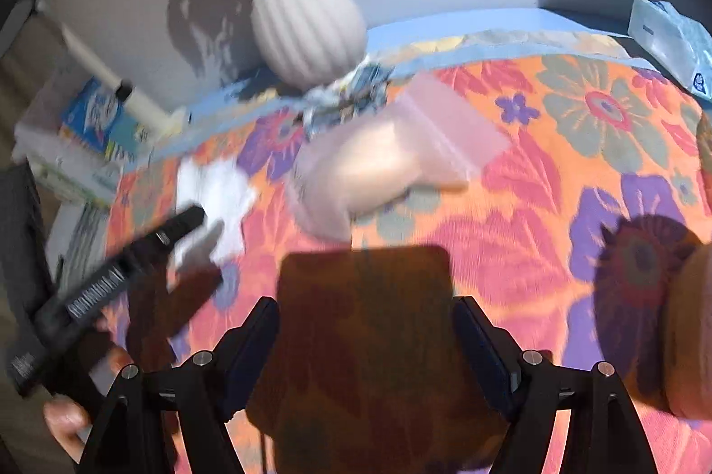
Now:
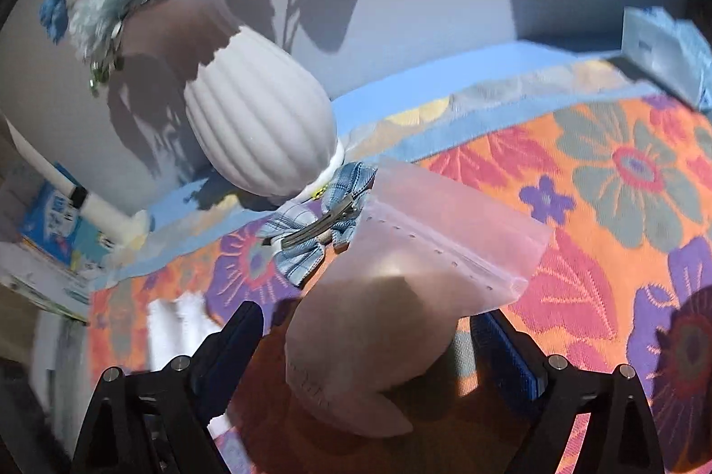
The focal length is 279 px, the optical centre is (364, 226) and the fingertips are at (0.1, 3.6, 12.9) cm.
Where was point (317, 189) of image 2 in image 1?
[344, 82]
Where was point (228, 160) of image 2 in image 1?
[279, 52]
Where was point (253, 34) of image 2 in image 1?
out of view
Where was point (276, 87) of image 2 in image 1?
[325, 5]
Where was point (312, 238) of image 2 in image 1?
[337, 112]
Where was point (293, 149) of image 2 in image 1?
[331, 51]
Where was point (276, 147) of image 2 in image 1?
[318, 47]
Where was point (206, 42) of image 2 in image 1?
out of view
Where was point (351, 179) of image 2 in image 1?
[371, 75]
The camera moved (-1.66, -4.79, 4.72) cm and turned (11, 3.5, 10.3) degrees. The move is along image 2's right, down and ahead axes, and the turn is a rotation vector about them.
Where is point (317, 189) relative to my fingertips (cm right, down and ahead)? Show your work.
Same point in image 1: (344, 82)
Lens distortion: too large to triangulate
Depth ≈ 18.8 cm
Right of the camera = (x - centre x) * depth / focal length = (317 - 364) * 18.8 / 279 = -3.2 cm
Down from the camera = (y - centre y) * depth / focal length = (189 - 226) * 18.8 / 279 = -2.5 cm
Offset = (right, down, depth) - fingertips = (-3.2, -2.5, 18.8) - (0.1, 3.6, 12.9) = (-3.3, -6.1, 5.9) cm
Is that point where the fingertips would close? no
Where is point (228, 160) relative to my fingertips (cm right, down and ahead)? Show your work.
Same point in image 1: (279, 52)
Lens distortion: too large to triangulate
Depth ≈ 16.0 cm
Right of the camera ≈ -8.7 cm
Down from the camera ≈ -4.2 cm
Offset = (right, down, depth) - fingertips = (-8.7, -4.2, 16.0) - (0.1, 3.6, 12.9) = (-8.8, -7.8, 3.1) cm
Is that point where the fingertips would close? no
